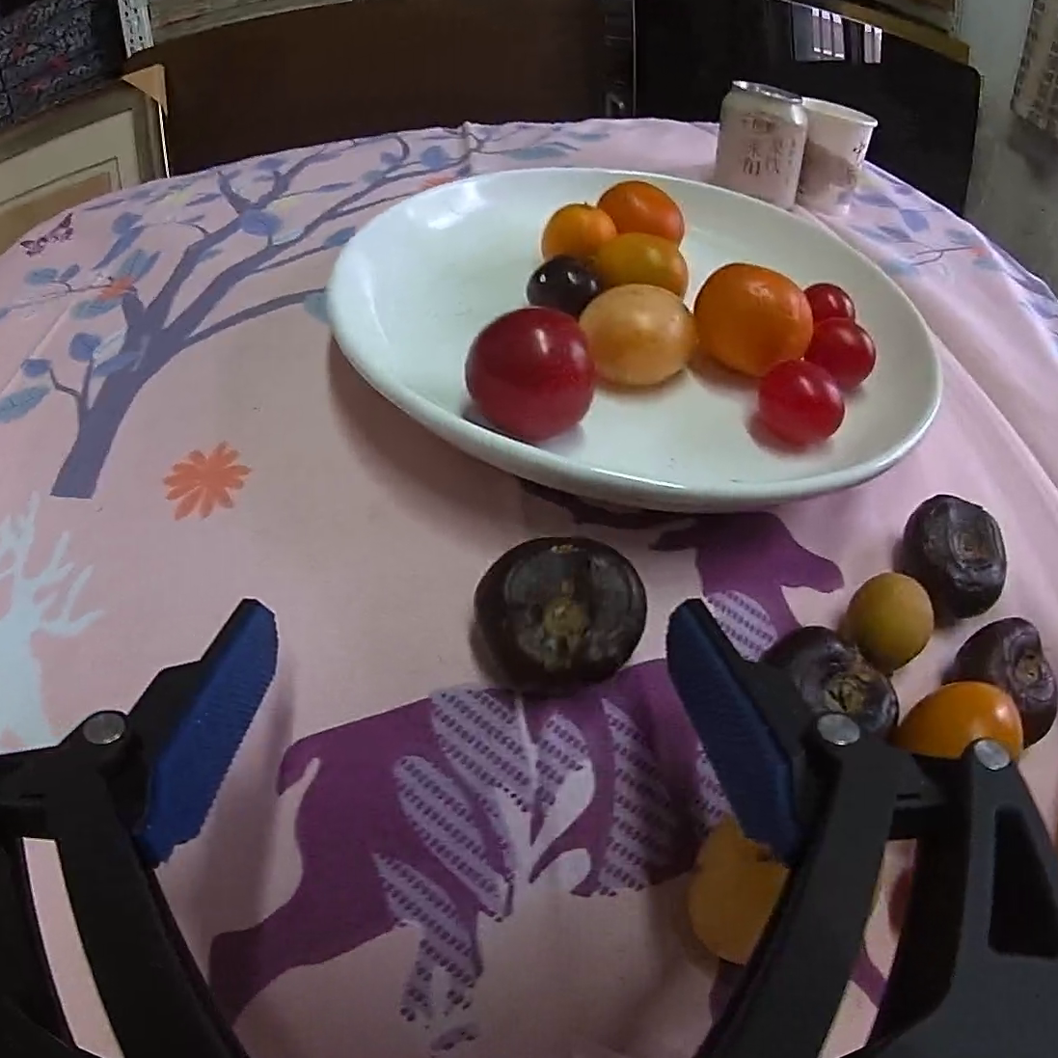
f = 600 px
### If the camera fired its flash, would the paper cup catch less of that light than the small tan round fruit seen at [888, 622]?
yes

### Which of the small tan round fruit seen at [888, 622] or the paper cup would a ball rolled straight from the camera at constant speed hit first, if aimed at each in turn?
the small tan round fruit

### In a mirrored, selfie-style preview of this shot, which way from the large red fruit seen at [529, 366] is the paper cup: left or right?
left

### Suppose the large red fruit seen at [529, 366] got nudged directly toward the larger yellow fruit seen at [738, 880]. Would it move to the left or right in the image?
right

